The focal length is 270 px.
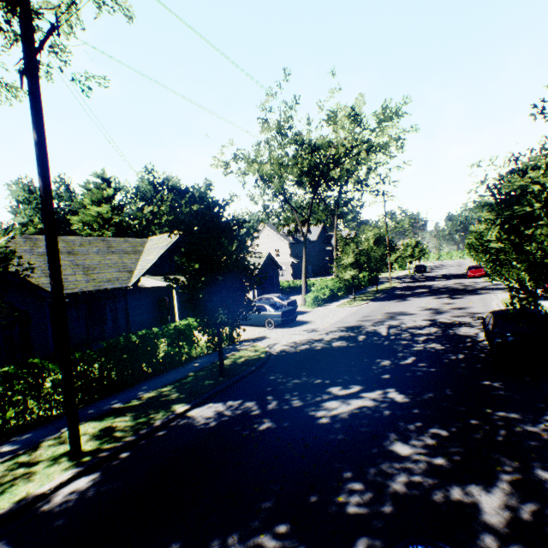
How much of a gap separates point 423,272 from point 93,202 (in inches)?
2520

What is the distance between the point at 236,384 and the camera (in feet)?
31.5

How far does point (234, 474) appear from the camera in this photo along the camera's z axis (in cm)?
534

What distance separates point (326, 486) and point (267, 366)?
6.27 metres

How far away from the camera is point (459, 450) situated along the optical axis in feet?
17.7

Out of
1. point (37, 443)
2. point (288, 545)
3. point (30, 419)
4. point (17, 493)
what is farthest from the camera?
point (30, 419)

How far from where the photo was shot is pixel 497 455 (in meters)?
5.21

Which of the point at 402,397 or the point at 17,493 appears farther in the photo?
the point at 402,397

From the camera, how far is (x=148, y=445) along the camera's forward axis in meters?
6.54

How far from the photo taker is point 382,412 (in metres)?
7.00

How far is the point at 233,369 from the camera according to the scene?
1069 cm

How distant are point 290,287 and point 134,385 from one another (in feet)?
98.6

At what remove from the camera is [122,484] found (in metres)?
5.38

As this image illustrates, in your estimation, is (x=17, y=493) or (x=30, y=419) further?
(x=30, y=419)

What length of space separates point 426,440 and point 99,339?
19.6m

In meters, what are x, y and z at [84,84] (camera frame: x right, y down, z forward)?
(-8.53, -8.53, 12.32)

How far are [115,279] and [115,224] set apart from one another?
38556mm

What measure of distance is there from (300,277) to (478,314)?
121 feet

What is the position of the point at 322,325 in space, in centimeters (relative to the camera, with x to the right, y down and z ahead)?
(297, 318, 1681)

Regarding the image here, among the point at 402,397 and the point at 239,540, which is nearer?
the point at 239,540

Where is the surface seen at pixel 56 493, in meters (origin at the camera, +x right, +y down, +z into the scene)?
(-4.22, 4.25, 5.30)

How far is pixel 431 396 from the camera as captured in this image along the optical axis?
7.54 metres

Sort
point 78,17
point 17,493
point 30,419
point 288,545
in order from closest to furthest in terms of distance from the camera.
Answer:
point 288,545 → point 17,493 → point 30,419 → point 78,17
